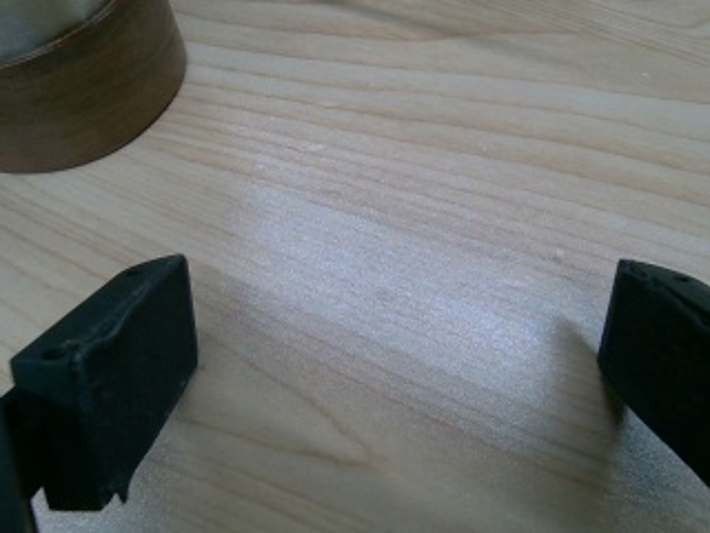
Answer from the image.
the depth at the metal cup at (43, 85)? A rough figure will do. Reply in plain English.
Answer: I'd say 10 cm.
Estimate the distance between the camera and pixel (345, 81). A rough figure will do. Reply in plain English.
Answer: Pixel (345, 81) sits about 14 cm away.
How far is pixel (333, 309) from where the picture was taken? A rough figure will do. Reply in plain English.
Answer: Approximately 11 cm.
Give the depth of pixel (300, 314) relative to the camera. A rough figure will do. Reply in plain English.
Answer: Its depth is about 11 cm.
